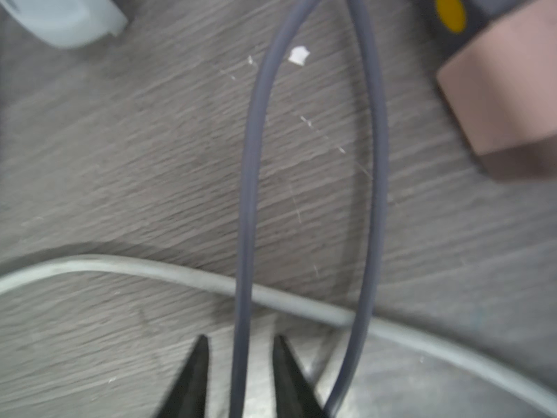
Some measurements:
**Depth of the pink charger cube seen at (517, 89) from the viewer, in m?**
About 0.077m.

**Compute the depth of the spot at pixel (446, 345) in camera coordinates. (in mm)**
About 99mm.

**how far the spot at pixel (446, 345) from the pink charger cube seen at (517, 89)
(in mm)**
Best guess: 82mm.

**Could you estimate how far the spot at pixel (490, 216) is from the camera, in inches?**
3.9in from the camera.

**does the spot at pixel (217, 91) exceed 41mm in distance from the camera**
Yes

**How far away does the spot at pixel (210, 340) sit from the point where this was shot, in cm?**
That's 10.4cm.

